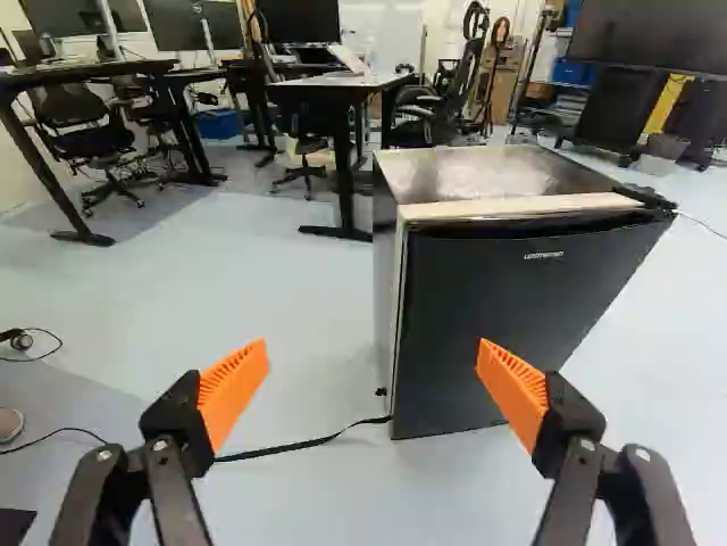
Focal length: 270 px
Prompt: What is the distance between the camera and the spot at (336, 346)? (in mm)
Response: 1189 mm

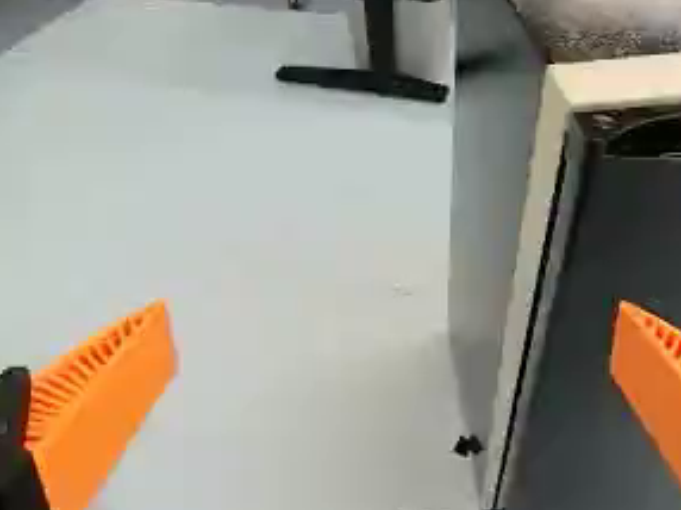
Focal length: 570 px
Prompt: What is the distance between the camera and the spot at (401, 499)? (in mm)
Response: 961 mm

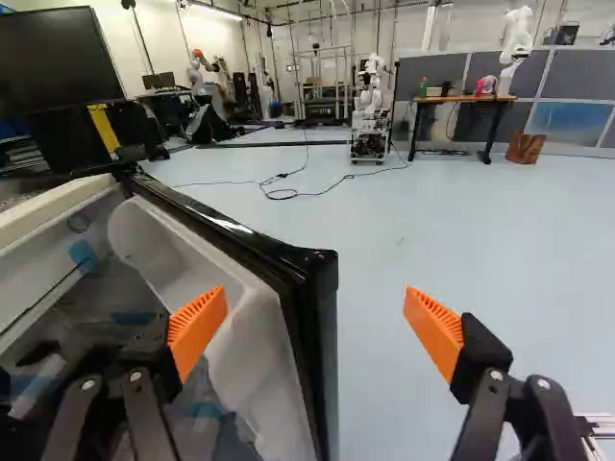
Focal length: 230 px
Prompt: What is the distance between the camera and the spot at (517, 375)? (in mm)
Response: 836 mm

